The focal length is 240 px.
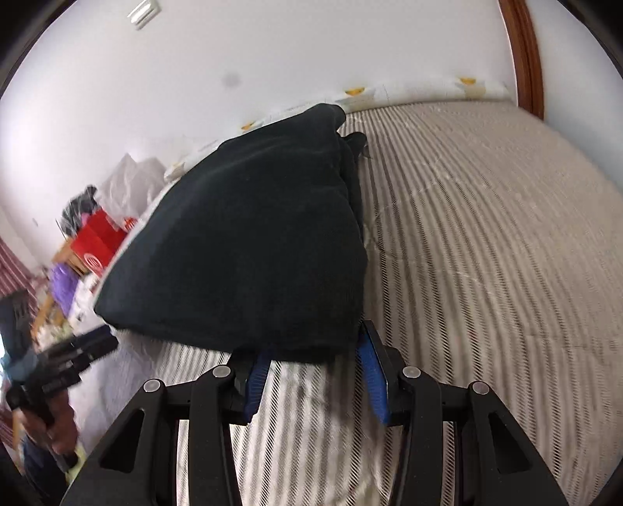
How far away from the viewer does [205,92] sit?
0.41 m

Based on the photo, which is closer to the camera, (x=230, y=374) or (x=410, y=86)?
(x=230, y=374)

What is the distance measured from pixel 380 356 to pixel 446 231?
12.9 cm

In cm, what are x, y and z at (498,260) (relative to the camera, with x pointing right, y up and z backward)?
(12.9, 0.1, -13.5)

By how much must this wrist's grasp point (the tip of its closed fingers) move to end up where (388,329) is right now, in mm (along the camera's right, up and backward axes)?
(42, -3, -6)

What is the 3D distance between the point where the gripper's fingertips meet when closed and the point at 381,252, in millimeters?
81

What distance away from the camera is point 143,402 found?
51mm

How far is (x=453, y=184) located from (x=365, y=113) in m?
0.28

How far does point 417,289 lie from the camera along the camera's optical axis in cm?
14.7

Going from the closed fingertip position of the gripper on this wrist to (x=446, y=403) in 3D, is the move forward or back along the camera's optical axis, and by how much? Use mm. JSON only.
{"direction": "back", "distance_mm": 69}

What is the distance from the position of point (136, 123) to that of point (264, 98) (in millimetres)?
408

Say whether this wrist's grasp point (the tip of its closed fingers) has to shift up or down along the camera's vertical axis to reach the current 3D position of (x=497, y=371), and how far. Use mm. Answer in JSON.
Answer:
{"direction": "down", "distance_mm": 24}

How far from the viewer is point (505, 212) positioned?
6.12 inches

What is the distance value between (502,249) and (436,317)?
0.255ft

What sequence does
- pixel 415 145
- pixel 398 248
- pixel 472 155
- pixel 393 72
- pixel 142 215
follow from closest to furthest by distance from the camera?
pixel 398 248 → pixel 472 155 → pixel 415 145 → pixel 393 72 → pixel 142 215

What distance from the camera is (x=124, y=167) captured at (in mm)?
499

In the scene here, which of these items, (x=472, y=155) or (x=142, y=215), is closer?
(x=472, y=155)

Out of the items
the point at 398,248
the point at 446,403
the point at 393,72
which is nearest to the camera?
the point at 446,403

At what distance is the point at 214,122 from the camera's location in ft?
1.56

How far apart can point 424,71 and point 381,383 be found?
527 mm

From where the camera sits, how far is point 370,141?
0.30 m

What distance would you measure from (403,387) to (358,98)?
48.1cm

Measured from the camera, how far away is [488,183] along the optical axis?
0.18 metres

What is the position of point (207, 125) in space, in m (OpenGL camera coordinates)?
(-0.265, 0.336, -0.482)

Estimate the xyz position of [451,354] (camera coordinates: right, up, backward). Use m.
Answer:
(0.076, -0.051, -0.112)

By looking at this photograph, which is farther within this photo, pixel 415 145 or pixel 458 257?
pixel 415 145

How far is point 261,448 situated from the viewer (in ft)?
0.37
